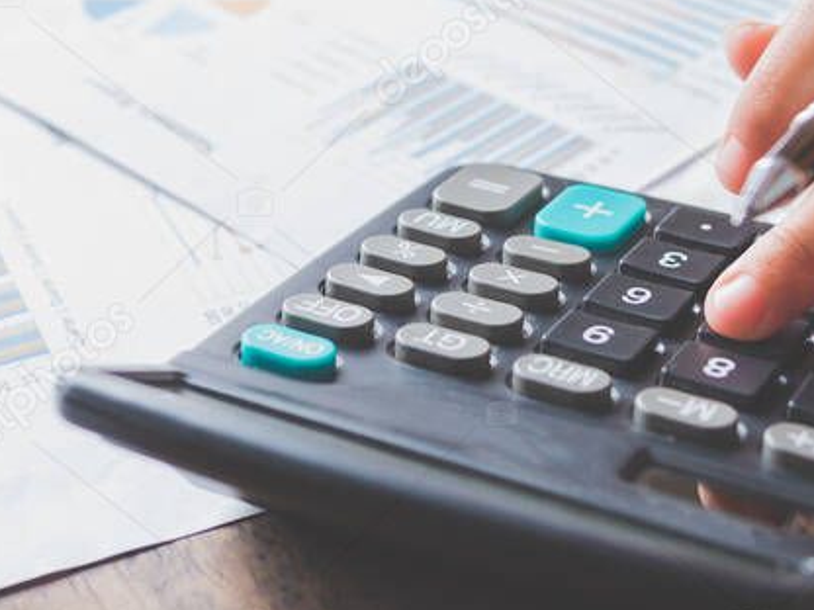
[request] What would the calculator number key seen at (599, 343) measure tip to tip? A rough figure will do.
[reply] Probably 0.02 m.
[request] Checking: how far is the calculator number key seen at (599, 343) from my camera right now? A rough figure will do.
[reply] Looks like 0.41 m.
